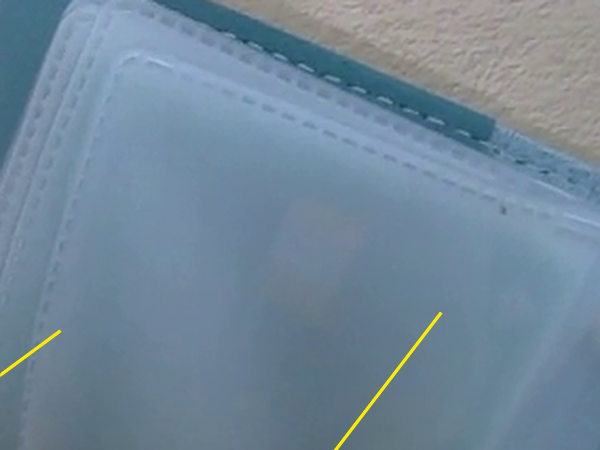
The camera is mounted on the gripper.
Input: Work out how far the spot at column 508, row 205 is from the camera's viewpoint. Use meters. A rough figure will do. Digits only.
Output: 0.09
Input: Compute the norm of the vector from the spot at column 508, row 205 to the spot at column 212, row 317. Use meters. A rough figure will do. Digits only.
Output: 0.03
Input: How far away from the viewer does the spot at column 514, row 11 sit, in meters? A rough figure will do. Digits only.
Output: 0.10
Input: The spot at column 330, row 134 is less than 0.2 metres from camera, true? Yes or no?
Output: Yes
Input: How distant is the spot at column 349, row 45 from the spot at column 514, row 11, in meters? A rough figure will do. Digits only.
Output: 0.02
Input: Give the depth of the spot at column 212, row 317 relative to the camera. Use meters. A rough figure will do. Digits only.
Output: 0.09
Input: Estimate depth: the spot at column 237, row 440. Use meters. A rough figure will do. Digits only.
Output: 0.09
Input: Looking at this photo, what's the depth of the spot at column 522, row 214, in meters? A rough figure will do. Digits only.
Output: 0.09
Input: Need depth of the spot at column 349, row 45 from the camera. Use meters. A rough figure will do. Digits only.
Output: 0.10
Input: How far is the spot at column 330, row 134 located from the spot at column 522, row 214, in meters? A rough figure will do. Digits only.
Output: 0.02
